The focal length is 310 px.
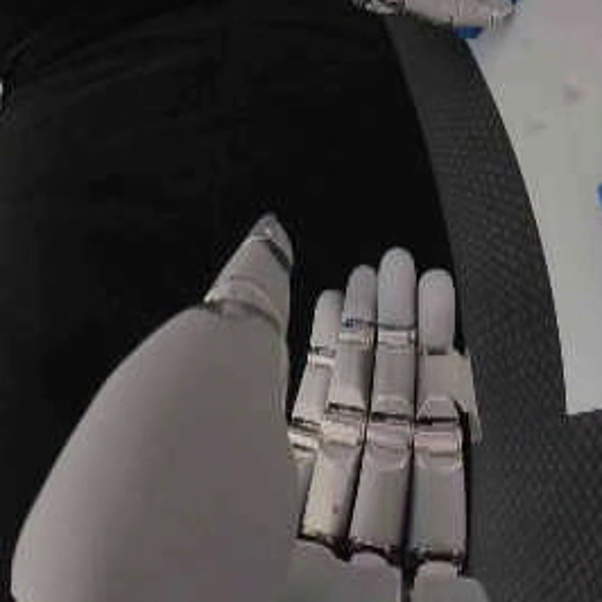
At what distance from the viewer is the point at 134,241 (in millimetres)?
837

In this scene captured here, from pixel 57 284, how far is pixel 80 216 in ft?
0.70

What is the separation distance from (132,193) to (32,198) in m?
0.57

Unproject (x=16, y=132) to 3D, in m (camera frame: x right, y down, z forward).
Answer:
(-1.472, -0.823, 1.136)

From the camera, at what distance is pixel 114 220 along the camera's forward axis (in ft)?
2.85

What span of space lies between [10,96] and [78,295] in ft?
5.56

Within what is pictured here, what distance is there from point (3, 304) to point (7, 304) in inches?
1.27

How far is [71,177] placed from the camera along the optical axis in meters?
0.95

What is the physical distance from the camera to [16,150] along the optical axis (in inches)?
42.74

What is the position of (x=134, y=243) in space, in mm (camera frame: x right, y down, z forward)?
(-489, -152, 835)

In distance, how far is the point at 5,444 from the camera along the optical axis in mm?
639

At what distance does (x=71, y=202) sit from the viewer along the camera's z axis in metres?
0.92

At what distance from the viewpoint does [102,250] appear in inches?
33.06

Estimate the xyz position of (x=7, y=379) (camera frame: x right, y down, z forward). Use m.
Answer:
(-0.975, 0.180, 0.711)

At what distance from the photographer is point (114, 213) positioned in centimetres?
87.6

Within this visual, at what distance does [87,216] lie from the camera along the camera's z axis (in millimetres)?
887

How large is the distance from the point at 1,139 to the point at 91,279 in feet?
4.34
